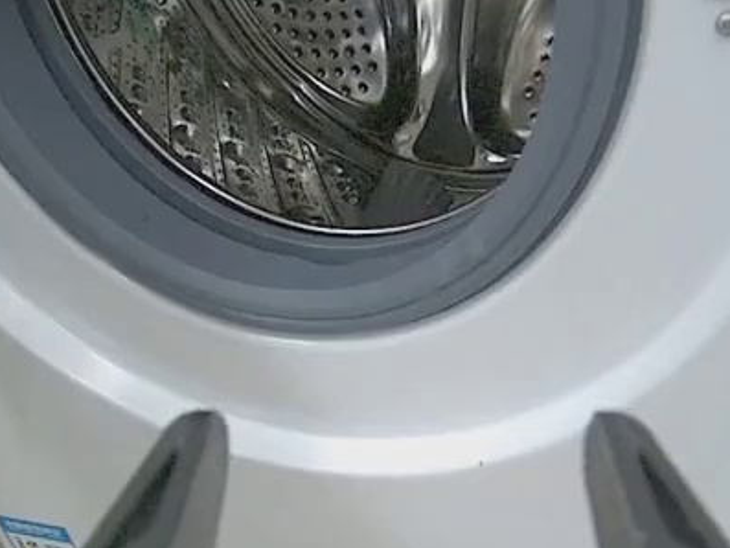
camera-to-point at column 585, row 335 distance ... 40.7 cm.
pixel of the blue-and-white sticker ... column 34, row 545
